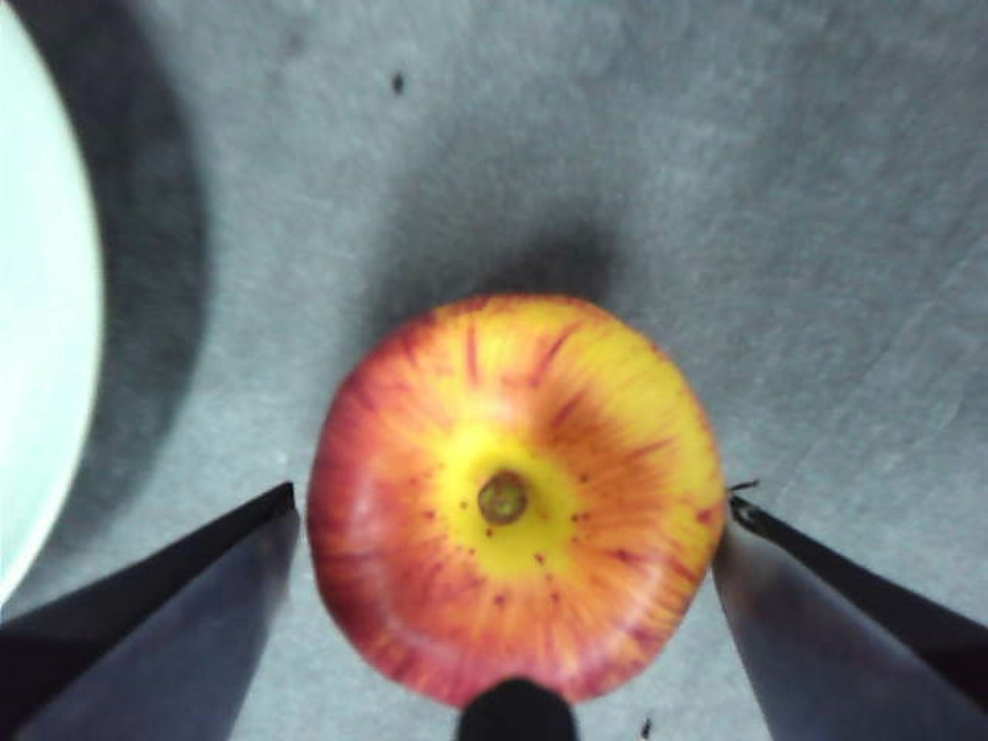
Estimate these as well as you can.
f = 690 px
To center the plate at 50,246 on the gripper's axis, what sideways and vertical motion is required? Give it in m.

0.096m to the left, then 0.043m up

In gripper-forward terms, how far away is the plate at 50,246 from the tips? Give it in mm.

approx. 32mm

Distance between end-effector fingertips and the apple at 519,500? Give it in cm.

approx. 3.0cm

